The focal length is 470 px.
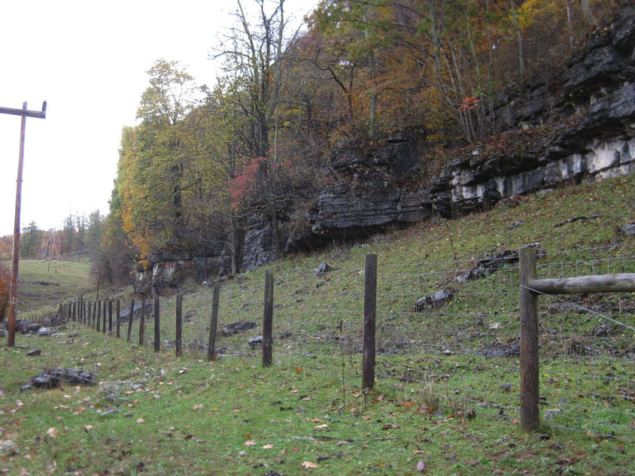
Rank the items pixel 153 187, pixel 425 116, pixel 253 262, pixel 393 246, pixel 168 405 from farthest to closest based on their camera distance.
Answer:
pixel 153 187 > pixel 253 262 > pixel 425 116 > pixel 393 246 > pixel 168 405

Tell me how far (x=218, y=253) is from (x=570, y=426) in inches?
1223

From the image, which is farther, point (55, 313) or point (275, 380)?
point (55, 313)

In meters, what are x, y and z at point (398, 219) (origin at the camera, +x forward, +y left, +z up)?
(20.54, -3.49, 0.82)

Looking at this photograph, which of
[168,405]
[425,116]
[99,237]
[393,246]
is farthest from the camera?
[99,237]

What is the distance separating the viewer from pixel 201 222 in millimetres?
32191

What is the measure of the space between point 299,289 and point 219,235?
1994cm

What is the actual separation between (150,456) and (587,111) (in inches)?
638

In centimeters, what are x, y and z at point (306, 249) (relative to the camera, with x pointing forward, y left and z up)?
(2370, 56, -56)

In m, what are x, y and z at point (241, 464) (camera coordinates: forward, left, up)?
(4.12, 0.67, -1.98)

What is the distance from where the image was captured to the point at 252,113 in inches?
1052

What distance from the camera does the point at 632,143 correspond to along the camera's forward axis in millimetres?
14278

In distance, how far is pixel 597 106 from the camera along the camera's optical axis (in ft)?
49.2

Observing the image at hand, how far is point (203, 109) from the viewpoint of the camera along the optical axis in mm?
29071

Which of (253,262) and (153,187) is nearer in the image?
(253,262)

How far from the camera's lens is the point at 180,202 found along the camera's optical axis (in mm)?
34951

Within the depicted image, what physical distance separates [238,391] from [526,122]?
16.2m

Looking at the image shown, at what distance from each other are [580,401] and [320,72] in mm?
27149

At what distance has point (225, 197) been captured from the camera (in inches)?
1094

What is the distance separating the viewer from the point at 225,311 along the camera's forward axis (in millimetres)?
16069

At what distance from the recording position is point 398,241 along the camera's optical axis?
1875cm

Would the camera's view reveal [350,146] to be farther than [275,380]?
Yes

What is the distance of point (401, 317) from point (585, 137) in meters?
10.4
